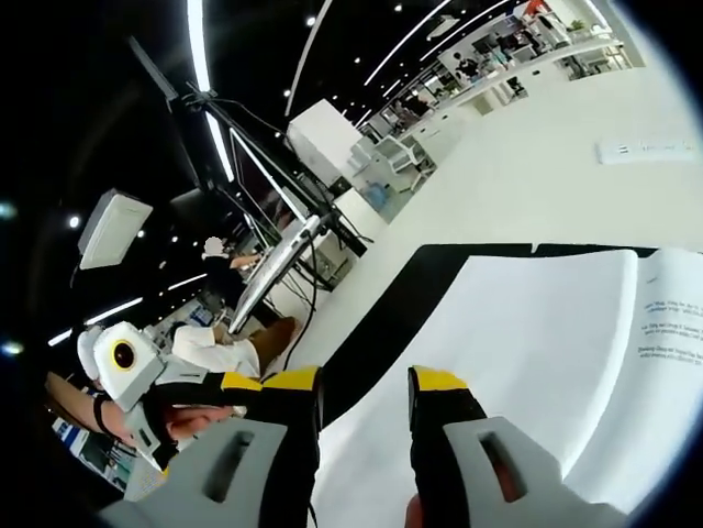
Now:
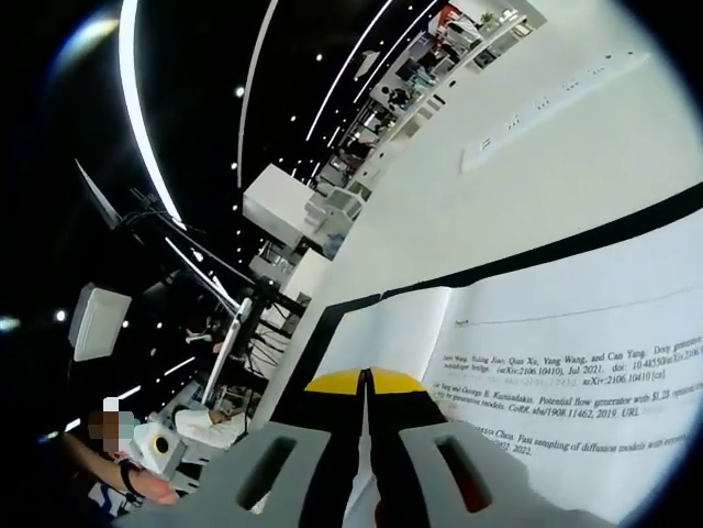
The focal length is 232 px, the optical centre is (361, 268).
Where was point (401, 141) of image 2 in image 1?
[469, 111]
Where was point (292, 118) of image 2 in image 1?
[356, 59]
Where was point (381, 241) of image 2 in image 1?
[506, 194]
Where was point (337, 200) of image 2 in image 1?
[386, 149]
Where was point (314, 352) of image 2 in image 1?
[413, 293]
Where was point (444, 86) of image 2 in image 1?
[525, 72]
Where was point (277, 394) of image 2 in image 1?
[338, 333]
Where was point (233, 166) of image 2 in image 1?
[286, 93]
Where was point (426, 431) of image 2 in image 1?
on the gripper
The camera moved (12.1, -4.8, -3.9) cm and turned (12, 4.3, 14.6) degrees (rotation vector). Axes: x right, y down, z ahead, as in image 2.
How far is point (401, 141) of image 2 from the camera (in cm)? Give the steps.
Match in image 1: (469, 111)
Lens distortion: too large to triangulate
Depth by eye: about 227.2 cm
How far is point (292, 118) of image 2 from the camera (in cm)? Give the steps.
Match in image 1: (356, 59)
Lens distortion: too large to triangulate
Depth by eye: about 383.2 cm
